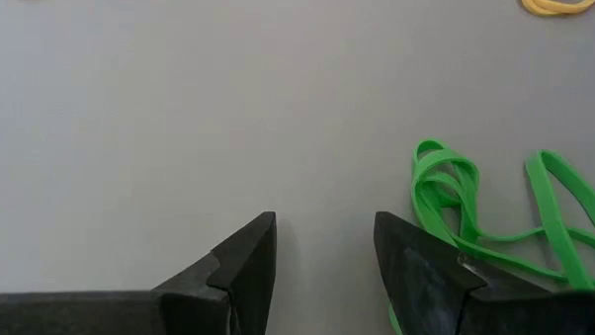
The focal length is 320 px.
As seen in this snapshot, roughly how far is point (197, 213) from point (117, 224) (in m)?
0.032

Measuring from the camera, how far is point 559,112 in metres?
0.137

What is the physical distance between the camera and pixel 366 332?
0.352 feet

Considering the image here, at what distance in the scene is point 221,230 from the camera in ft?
0.399

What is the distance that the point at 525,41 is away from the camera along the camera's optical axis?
15.1 cm

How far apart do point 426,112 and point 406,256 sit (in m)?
0.079

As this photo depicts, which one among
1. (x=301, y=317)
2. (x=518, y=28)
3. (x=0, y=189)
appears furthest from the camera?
(x=518, y=28)

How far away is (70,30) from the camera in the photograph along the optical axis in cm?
16.3

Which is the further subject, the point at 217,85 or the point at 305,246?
the point at 217,85

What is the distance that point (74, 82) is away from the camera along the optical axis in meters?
0.150

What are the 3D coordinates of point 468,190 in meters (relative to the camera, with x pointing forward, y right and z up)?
(0.118, 0.063, -0.008)

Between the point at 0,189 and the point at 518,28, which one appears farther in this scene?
the point at 518,28

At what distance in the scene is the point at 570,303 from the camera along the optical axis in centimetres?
3.8

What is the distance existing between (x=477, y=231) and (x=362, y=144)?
53 millimetres

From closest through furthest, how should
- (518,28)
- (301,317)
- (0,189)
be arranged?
(301,317) → (0,189) → (518,28)

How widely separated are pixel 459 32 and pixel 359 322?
0.456 feet

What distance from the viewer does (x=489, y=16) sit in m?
0.157

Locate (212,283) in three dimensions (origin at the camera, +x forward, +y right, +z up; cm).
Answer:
(6.1, -1.6, -2.2)

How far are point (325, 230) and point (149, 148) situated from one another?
82 millimetres

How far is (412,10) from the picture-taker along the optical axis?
160 mm

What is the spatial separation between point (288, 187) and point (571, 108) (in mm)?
126

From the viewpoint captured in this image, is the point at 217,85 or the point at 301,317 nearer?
the point at 301,317

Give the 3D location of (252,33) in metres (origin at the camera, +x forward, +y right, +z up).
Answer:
(0.158, -0.022, 0.066)
